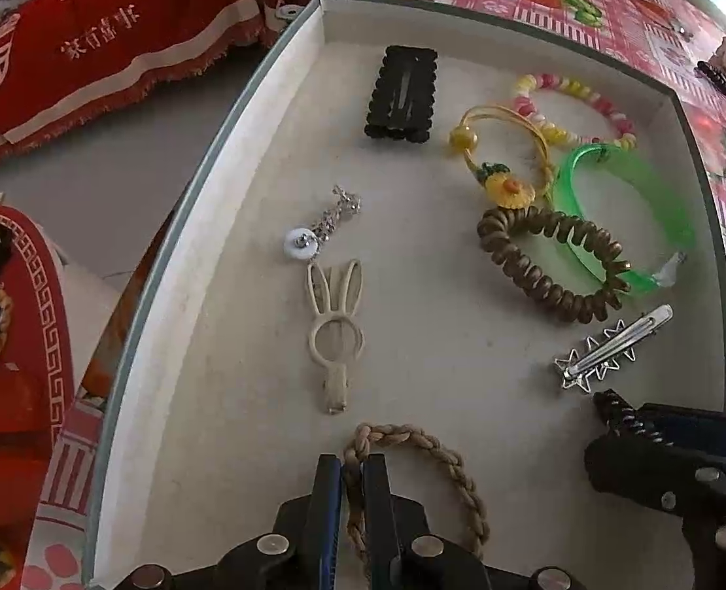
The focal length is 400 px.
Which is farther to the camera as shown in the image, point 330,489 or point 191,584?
point 330,489

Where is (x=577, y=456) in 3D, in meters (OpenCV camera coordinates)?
(0.079, 0.055, 0.123)

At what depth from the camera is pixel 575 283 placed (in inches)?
5.75

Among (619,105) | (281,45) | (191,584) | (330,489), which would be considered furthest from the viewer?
(619,105)

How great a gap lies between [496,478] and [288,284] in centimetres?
10.2

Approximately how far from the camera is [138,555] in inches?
4.31

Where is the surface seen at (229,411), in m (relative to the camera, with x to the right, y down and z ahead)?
(-0.047, 0.040, 0.131)

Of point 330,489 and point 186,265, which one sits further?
point 186,265

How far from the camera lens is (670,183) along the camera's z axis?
165 mm

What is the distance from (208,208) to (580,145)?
0.170m

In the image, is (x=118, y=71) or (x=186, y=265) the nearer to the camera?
(x=186, y=265)

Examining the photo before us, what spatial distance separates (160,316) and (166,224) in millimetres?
35

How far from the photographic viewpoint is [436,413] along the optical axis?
13.0 centimetres

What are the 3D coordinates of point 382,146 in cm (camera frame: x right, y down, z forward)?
(0.9, -6.7, 17.2)

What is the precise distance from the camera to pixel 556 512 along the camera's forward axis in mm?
116

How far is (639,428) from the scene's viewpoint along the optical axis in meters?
0.109

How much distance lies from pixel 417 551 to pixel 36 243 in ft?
1.887

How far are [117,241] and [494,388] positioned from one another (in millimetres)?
915

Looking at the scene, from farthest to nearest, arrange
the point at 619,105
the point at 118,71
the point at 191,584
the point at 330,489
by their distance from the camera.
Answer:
1. the point at 118,71
2. the point at 619,105
3. the point at 330,489
4. the point at 191,584

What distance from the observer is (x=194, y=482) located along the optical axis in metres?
0.122

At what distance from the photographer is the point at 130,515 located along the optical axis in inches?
4.23

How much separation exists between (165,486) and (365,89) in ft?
0.655

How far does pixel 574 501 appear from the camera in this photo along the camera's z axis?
0.117m
